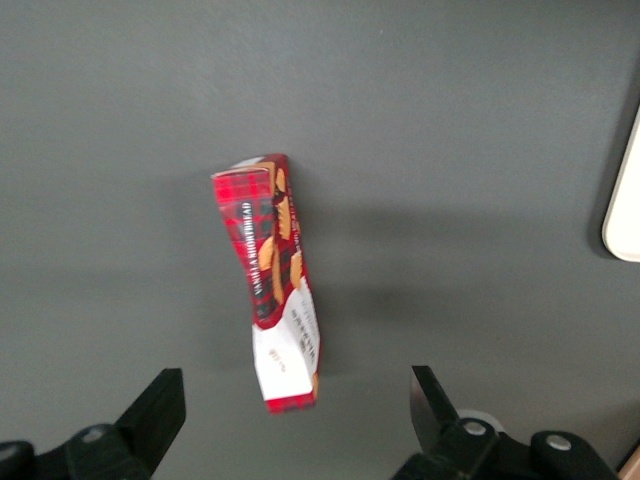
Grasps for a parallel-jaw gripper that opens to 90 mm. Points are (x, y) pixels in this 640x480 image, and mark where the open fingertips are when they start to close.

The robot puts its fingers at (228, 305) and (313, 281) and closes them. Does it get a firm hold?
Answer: Yes

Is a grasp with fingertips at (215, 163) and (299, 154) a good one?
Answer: No

